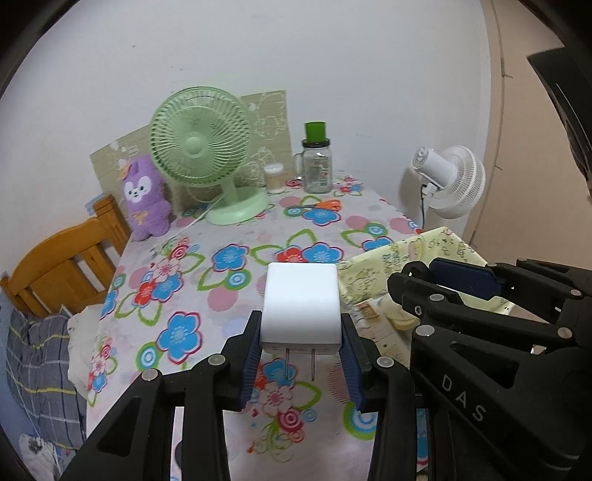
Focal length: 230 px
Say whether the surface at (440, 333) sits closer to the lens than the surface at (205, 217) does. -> yes
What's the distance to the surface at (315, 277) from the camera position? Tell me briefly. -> Somewhere near 11.9 cm.
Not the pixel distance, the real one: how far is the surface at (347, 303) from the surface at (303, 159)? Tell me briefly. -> About 44.0 cm apart.
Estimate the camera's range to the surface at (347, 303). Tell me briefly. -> It's 20.5 cm away.
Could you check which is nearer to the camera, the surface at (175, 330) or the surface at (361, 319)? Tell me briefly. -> That would be the surface at (361, 319).
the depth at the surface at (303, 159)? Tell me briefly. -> 53.5 cm from the camera.
